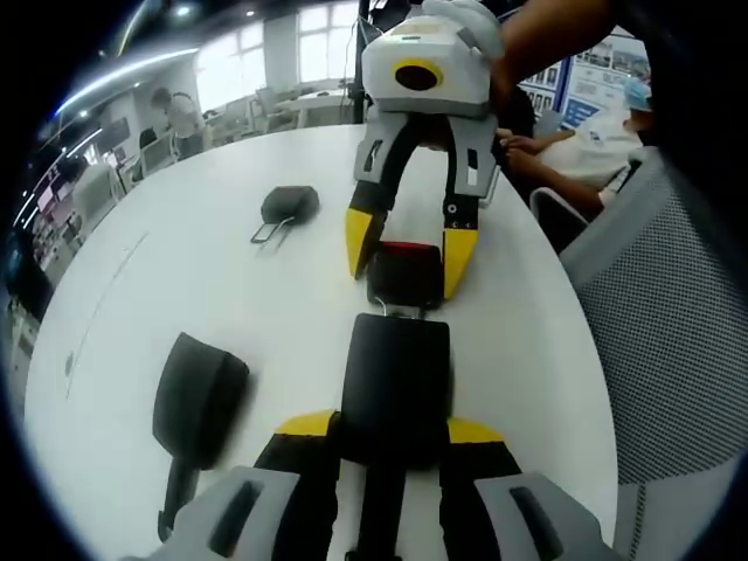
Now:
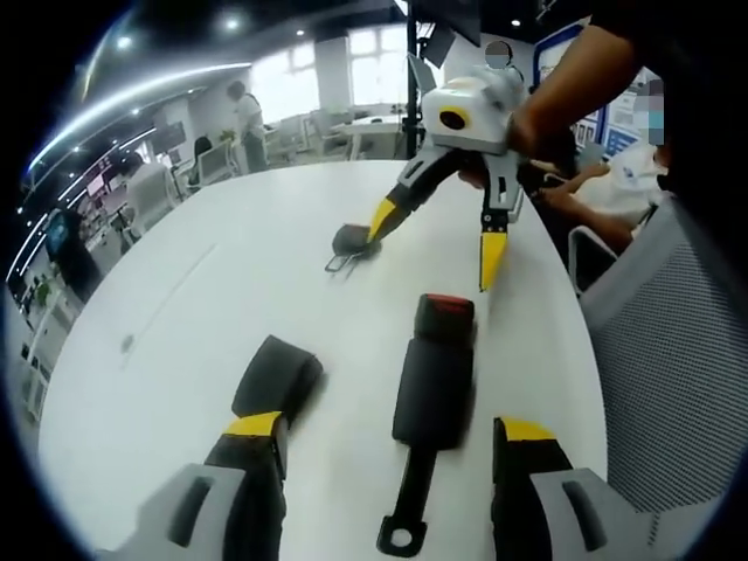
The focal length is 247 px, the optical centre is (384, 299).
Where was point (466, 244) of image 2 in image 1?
[420, 200]
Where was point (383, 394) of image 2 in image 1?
[328, 396]
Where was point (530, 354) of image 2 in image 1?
[512, 324]
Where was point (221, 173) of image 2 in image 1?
[165, 164]
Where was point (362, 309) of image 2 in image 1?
[295, 284]
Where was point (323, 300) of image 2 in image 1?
[248, 280]
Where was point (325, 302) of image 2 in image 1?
[251, 281]
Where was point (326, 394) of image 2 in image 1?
[256, 402]
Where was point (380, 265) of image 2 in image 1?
[317, 231]
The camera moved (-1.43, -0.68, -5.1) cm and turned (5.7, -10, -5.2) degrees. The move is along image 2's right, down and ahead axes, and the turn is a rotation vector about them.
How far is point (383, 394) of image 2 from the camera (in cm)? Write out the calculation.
In image 1: (328, 396)
Lens distortion: small
Without the rotation = (328, 396) rotated by (-5.7, 10, 5.2) degrees = (361, 419)
Disparity in y = 419 - 394 = 25 px
Pixels from centre = 419 - 299 = 120 px
Depth = (focal length * move down - pixels from centre * move ahead) / disparity = (247 * (-0.68) - 120 * (-5.1)) / 25 = (-167.96 - (-612)) / 25 = 444.04 / 25 = 17.8 cm
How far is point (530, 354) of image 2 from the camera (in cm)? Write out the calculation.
In image 1: (512, 324)
Lens distortion: too large to triangulate
Estimated depth ≈ 19.3 cm
